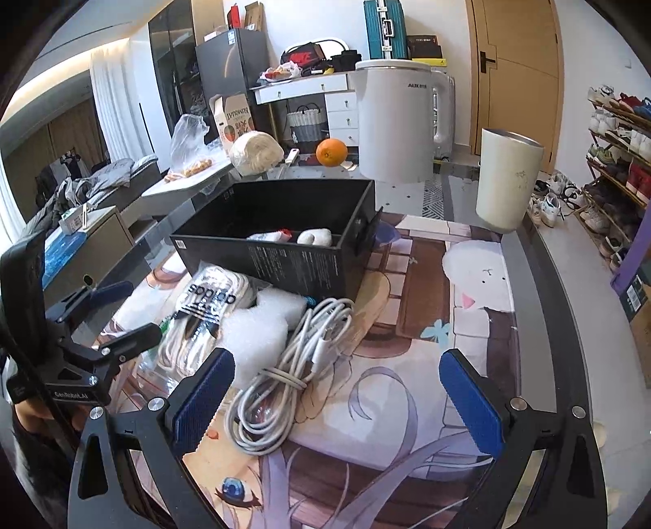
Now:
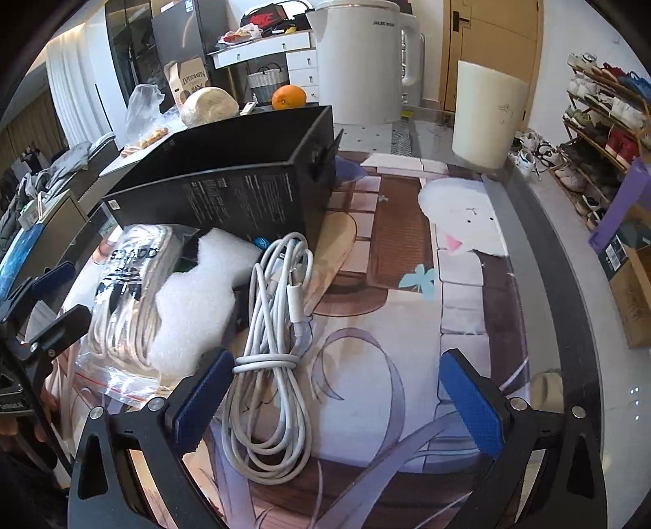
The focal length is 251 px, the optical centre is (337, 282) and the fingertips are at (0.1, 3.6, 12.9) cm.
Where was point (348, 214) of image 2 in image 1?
[383, 274]
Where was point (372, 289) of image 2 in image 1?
[399, 339]
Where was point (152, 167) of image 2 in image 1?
[212, 213]
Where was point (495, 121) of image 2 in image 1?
[512, 186]
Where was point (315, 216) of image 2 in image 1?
[355, 277]
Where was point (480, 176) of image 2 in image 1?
[499, 236]
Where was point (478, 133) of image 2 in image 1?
[497, 198]
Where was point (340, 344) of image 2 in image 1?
[372, 378]
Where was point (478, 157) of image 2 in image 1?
[497, 220]
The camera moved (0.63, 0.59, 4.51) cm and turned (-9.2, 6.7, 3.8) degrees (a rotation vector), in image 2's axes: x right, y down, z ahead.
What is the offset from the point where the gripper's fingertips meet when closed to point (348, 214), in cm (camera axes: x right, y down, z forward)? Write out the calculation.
In image 1: (383, 274)
Lens distortion: too large to triangulate
Depth by eye ≈ 19.5 cm
Right of the camera = (x - centre x) * depth / focal length = (348 - 337) * 19.5 / 251 = 0.9 cm
Down from the camera = (y - centre y) * depth / focal length = (214 - 282) * 19.5 / 251 = -5.3 cm
Offset = (right, down, depth) - fingertips = (0.9, -5.3, 19.5) - (0.1, 3.6, 12.9) = (0.8, -8.9, 6.6) cm
Between the fingers? no
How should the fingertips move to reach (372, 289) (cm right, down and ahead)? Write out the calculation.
In image 1: (399, 339)
Lens distortion: small
With the camera's turn undone = (399, 339) rotated by (9.2, -6.7, -3.8) degrees = (370, 294)
Disparity in y = 294 - 289 = 5 px, too small to triangulate
Depth by eye ≈ 15.2 cm
Right of the camera = (x - centre x) * depth / focal length = (372 - 337) * 15.2 / 251 = 2.1 cm
Down from the camera = (y - centre y) * depth / focal length = (289 - 282) * 15.2 / 251 = 0.4 cm
Offset = (right, down, depth) - fingertips = (2.1, 0.4, 15.2) - (0.1, 3.6, 12.9) = (2.0, -3.2, 2.3) cm
Between the fingers? no
